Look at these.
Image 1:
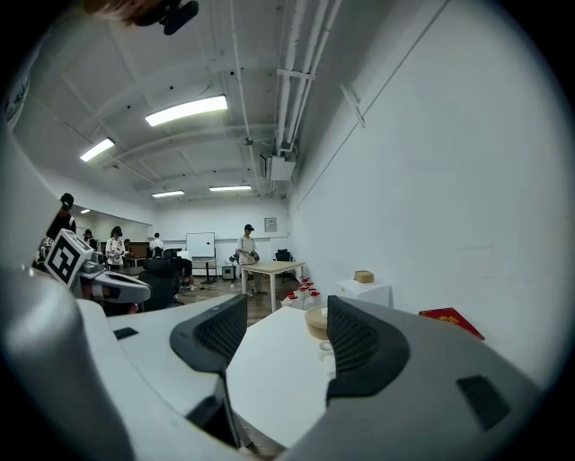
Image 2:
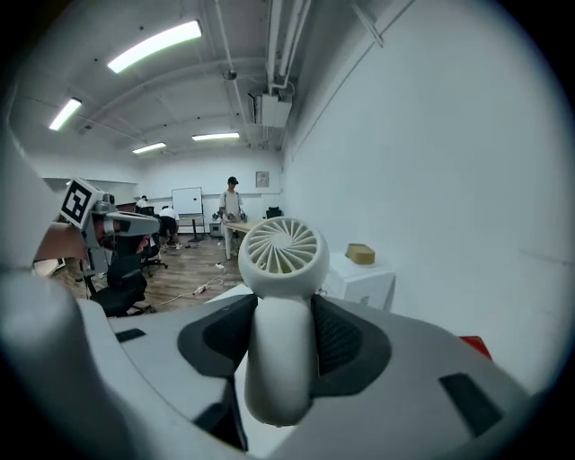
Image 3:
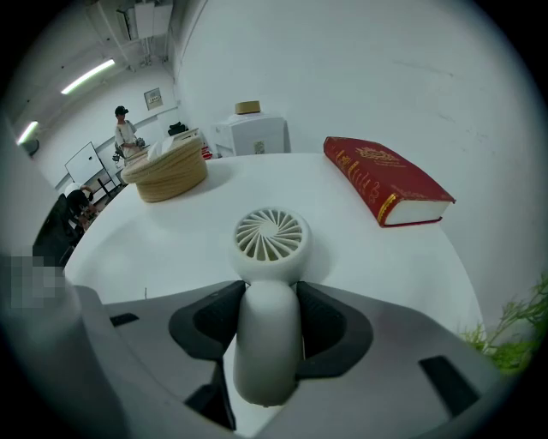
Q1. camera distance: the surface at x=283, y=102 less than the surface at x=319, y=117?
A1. no

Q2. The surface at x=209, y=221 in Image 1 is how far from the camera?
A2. The surface at x=209, y=221 in Image 1 sits 5.10 m from the camera.

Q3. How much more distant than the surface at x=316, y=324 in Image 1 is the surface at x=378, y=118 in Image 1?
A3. The camera's distance to the surface at x=378, y=118 in Image 1 is greater than its distance to the surface at x=316, y=324 in Image 1 by 0.25 m.

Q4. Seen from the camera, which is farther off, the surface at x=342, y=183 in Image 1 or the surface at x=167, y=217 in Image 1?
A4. Looking at the surface at x=342, y=183 in Image 1 and the surface at x=167, y=217 in Image 1, the one further back is the surface at x=167, y=217 in Image 1.

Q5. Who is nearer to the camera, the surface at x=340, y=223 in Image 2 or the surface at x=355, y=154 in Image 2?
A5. Of the surface at x=340, y=223 in Image 2 and the surface at x=355, y=154 in Image 2, nearest the camera position is the surface at x=355, y=154 in Image 2.

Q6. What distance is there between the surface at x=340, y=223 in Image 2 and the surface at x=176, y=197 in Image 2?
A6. In the real scene, the surface at x=340, y=223 in Image 2 and the surface at x=176, y=197 in Image 2 are separated by 5.63 m, point to point.

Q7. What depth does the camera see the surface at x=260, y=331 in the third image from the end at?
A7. From the lens, the surface at x=260, y=331 in the third image from the end is about 0.54 m away.

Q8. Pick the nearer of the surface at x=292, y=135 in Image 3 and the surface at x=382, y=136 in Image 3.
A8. Between the surface at x=292, y=135 in Image 3 and the surface at x=382, y=136 in Image 3, the lens is nearest to the surface at x=382, y=136 in Image 3.

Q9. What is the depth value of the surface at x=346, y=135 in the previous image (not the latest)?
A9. The range from the camera to the surface at x=346, y=135 in the previous image (not the latest) is 0.88 m.

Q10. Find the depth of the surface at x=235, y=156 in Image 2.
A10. The camera sees the surface at x=235, y=156 in Image 2 at a depth of 4.46 m.

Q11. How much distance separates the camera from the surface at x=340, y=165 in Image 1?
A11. The surface at x=340, y=165 in Image 1 lies at roughly 1.38 m from the camera.

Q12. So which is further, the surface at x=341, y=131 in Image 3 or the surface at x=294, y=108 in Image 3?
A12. Measured from the camera, the farther of the surface at x=341, y=131 in Image 3 and the surface at x=294, y=108 in Image 3 is the surface at x=294, y=108 in Image 3.

